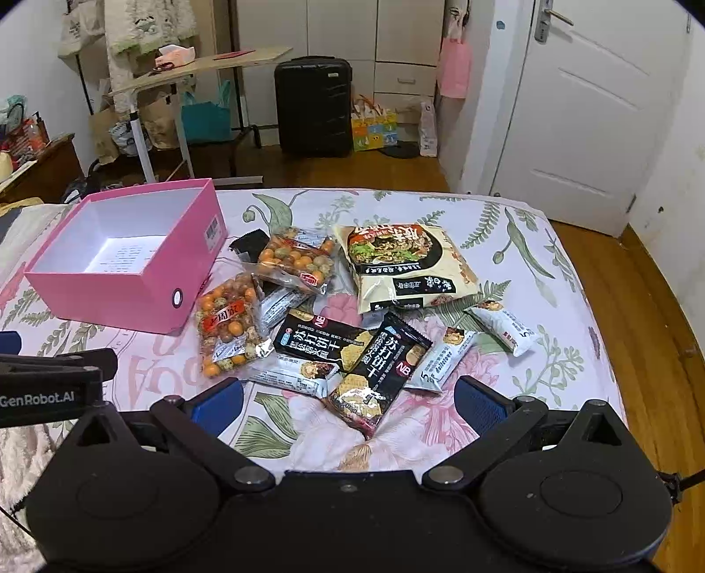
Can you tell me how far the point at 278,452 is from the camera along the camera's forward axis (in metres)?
0.29

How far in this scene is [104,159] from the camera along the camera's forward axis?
1.43 meters

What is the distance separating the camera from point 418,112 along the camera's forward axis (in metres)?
1.65

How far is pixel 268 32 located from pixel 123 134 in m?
0.92

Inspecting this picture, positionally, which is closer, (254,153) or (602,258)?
(602,258)

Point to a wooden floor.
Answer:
[639,331]

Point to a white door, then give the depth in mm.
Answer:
[586, 109], 957 mm

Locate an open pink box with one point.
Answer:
(109,286)

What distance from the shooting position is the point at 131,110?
2.685 ft

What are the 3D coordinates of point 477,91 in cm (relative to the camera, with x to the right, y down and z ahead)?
(48.5, -76.5, 105.7)

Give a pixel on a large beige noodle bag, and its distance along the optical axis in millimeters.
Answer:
(406, 263), 387 millimeters

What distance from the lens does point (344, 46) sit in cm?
138.1

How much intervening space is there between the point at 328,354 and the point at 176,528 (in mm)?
319

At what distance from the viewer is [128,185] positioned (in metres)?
1.42

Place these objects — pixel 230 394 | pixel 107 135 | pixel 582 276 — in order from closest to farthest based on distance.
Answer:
pixel 230 394 → pixel 582 276 → pixel 107 135

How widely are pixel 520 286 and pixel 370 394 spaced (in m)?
0.28

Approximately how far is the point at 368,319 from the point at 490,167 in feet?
3.85

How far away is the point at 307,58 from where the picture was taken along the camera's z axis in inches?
51.83

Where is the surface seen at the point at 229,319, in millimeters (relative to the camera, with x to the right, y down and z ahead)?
(-141, 36, 359)

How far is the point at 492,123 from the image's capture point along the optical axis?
3.662 ft

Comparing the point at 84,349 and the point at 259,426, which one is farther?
the point at 84,349
